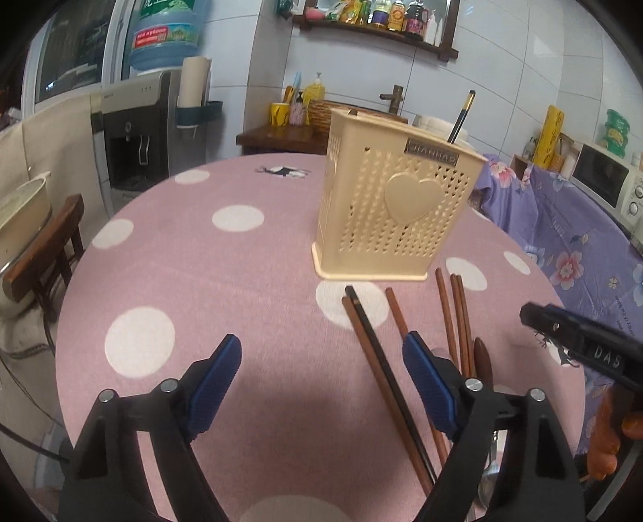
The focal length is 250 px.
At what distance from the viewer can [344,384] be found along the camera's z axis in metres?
0.16

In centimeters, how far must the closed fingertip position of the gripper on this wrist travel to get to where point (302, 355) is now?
5.7

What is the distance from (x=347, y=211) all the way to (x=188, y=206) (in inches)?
9.79

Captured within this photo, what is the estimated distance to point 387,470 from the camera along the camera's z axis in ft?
0.38

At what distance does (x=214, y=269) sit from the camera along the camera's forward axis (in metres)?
0.23

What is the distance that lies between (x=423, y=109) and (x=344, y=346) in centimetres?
121.7

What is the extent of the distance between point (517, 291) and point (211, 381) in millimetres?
406

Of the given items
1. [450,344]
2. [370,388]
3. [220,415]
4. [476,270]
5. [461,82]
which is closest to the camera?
[220,415]

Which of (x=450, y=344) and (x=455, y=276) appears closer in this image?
(x=450, y=344)

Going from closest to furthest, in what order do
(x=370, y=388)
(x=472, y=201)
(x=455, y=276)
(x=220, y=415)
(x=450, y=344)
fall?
1. (x=220, y=415)
2. (x=370, y=388)
3. (x=450, y=344)
4. (x=455, y=276)
5. (x=472, y=201)

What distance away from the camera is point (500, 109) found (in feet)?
2.65

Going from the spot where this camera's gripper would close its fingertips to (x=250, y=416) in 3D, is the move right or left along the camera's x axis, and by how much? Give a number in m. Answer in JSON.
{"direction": "left", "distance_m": 0.046}

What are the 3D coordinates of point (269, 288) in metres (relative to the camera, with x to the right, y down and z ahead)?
(-0.049, 0.018, 0.224)

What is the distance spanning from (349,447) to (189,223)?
300 millimetres

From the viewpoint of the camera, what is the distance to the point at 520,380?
17.3cm

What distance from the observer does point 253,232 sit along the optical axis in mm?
288

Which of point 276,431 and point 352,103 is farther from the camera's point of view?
point 352,103

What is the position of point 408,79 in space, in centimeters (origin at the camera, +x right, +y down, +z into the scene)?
(40.6, -89.4, 85.3)

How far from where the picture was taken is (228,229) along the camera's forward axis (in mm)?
284

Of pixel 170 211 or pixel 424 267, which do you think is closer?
pixel 424 267

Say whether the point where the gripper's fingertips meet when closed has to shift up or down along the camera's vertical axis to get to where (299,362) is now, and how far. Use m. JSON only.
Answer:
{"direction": "down", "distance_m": 0.034}

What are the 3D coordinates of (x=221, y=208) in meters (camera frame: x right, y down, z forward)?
(-0.142, -0.087, 0.322)

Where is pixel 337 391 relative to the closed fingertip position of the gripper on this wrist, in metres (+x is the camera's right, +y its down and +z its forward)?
(0.011, 0.051, 0.029)

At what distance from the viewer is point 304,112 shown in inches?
36.06

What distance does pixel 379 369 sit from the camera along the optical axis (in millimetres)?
172

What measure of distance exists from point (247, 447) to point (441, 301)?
0.760ft

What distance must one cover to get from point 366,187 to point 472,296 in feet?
0.65
